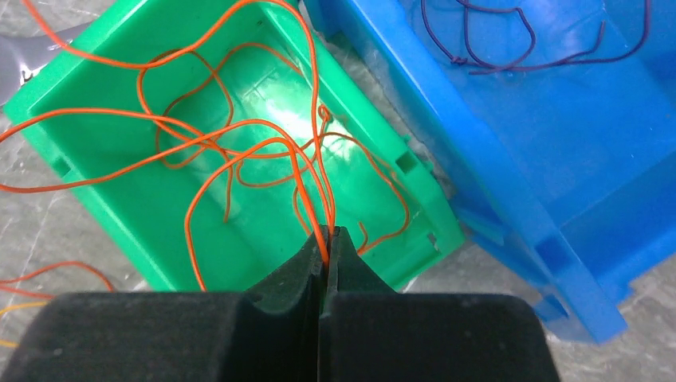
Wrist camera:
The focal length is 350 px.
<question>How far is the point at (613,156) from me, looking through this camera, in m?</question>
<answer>0.203 metres</answer>
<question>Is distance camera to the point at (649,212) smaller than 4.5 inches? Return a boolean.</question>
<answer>False</answer>
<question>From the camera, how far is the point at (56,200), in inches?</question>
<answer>9.0 inches</answer>
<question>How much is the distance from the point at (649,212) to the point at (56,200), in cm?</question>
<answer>35.0 centimetres</answer>
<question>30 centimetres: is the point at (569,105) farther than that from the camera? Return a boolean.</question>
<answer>False</answer>
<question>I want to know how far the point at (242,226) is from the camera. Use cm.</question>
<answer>21.8 centimetres</answer>
